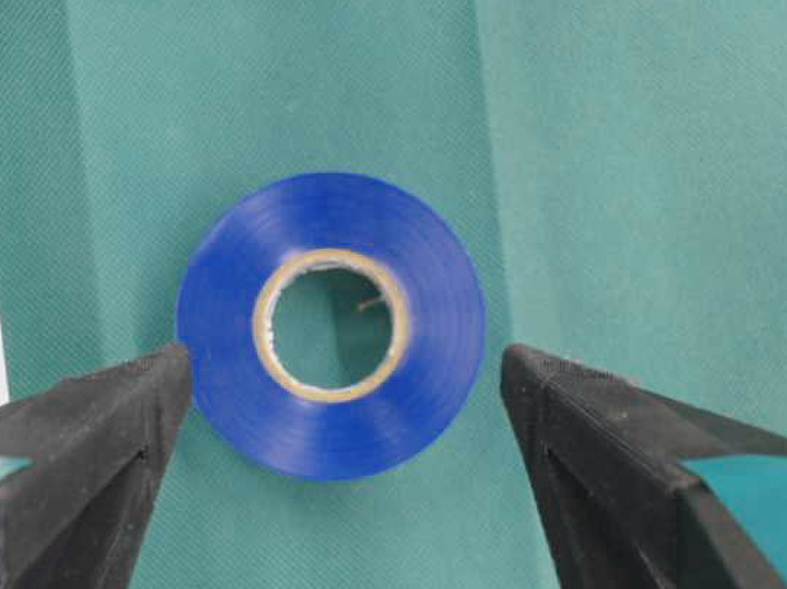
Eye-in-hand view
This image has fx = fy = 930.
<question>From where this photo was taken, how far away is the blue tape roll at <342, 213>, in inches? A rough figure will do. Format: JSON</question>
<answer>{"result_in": 9}</answer>
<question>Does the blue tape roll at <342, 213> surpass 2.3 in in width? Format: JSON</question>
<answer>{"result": true}</answer>
